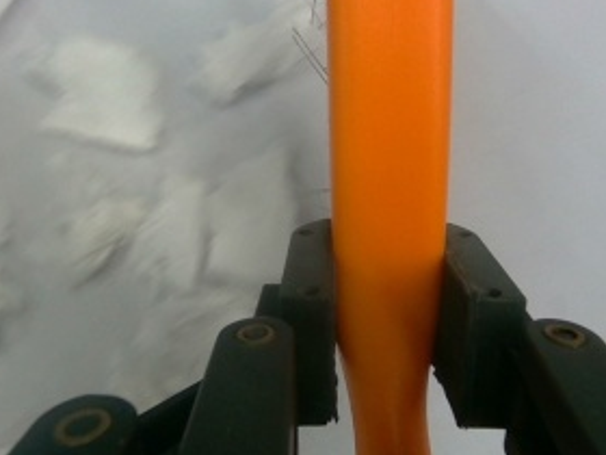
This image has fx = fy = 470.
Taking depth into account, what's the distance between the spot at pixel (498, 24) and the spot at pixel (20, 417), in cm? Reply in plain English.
The direct distance between the spot at pixel (498, 24) and the spot at pixel (20, 417) works out to 25 cm.
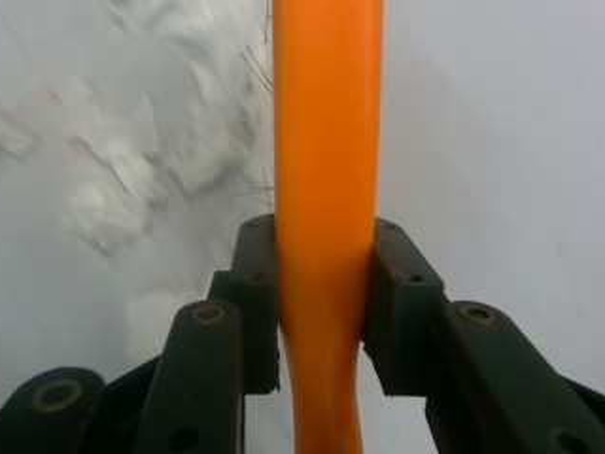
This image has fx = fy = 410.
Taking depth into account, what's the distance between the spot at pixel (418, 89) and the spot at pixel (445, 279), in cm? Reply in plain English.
The direct distance between the spot at pixel (418, 89) and the spot at pixel (445, 279) works out to 11 cm.
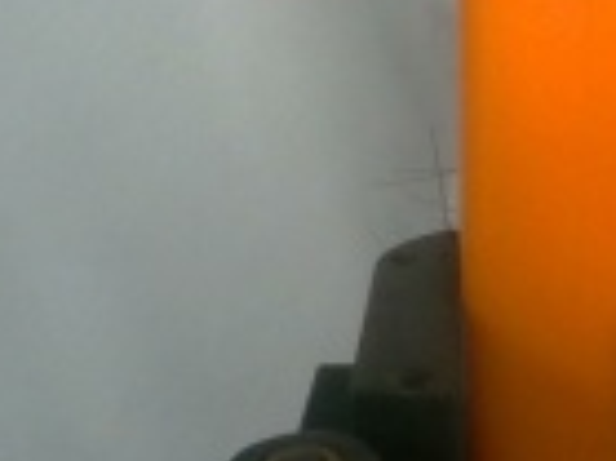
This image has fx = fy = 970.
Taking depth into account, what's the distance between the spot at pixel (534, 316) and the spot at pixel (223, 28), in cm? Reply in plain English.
The direct distance between the spot at pixel (534, 316) and the spot at pixel (223, 28) works out to 11 cm.
